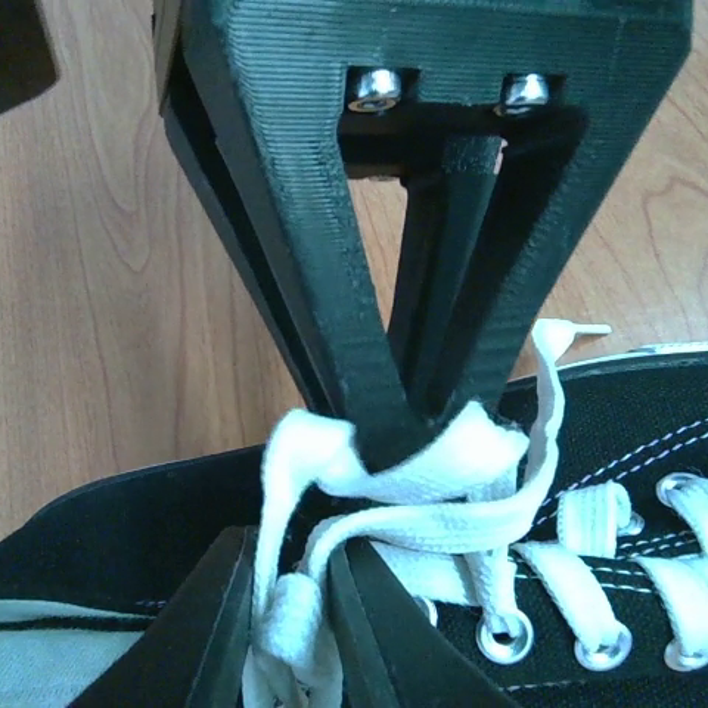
Relative to where the gripper currently aims, the shoe lies 52 millimetres to the right and 5 millimetres down.
To face the metal eyelet at (509, 649) head-on, the hand should translate 37 millimetres to the right and 16 millimetres down.
